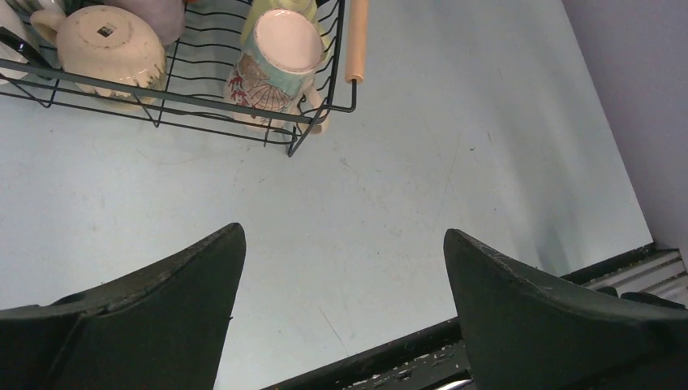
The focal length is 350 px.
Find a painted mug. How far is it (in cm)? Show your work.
Position in the image: (273, 73)
Edges: (243, 48), (312, 81)
Apparent size = √((312 - 243)² + (81 - 48)²) = 76 px
Real size ≈ 7.6 cm
Depth = focal length · real size / apparent size = 350 · 7.6 / 76 = 35.0 cm
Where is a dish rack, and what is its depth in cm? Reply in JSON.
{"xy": [39, 88], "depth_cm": 42.1}
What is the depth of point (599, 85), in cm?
75.6
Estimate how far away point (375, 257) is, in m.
0.51
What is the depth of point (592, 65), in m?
0.76
